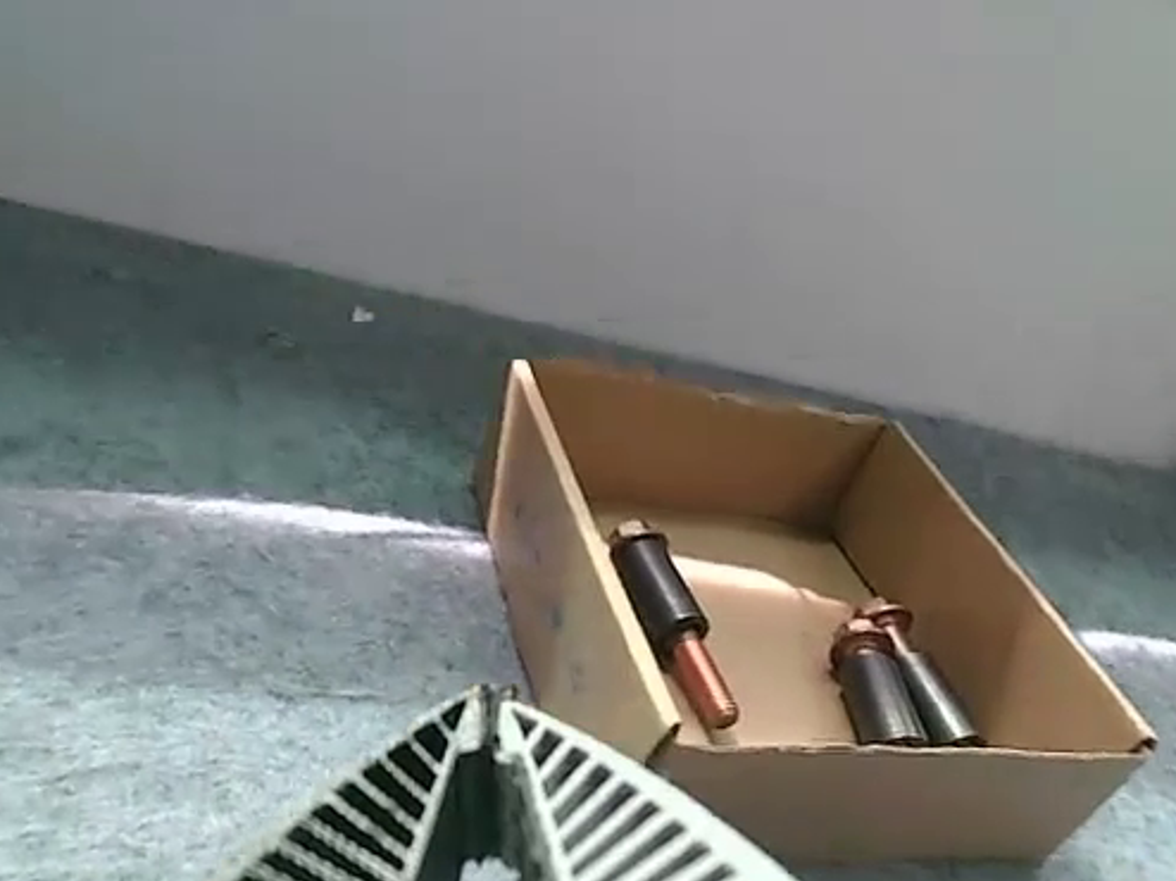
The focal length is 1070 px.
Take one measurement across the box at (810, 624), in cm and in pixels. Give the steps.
Real span ≈ 20.5 cm
Edges: (497, 421), (1096, 810)
Span in the image = √((1096 - 497)² + (810 - 421)²) = 714 px
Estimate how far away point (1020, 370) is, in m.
0.54
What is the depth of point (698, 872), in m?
0.10
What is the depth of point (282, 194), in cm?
42.7
